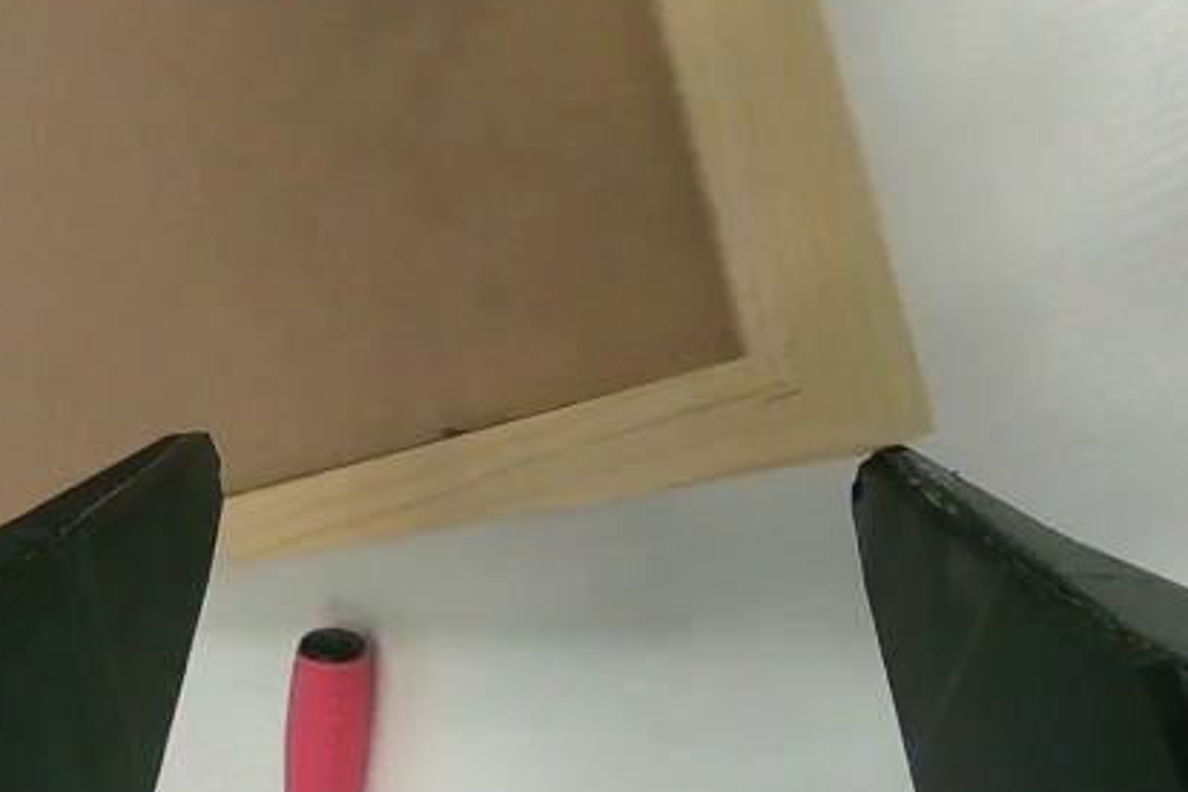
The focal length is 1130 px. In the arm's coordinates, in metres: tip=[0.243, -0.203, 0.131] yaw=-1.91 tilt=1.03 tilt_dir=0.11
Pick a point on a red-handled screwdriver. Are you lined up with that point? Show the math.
Red-handled screwdriver: at (331, 672)
Where the gripper would land if it went straight down: (852, 426)
Offset right in the image: about -0.135 m
Offset up in the image: about -0.070 m
Image right, in the arm's axes = (cos(yaw), sin(yaw)) = (cos(-1.91), sin(-1.91)) = (-0.333, -0.943)
Image up, in the arm's axes = (-sin(yaw), cos(yaw)) = (0.943, -0.333)
Move = offset right * image right + offset up * image up = -0.135 * (-0.333, -0.943) + (-0.070) * (0.943, -0.333) = (-0.021, 0.151) m
New position = tip + move = (0.243, -0.203) + (-0.021, 0.151) = (0.222, -0.052) m
Distance to move = sqrt((-0.021)^2 + 0.151^2) = 0.152 m
Lined up (within 0.02 m)? 0.152 >= 0.02, so no
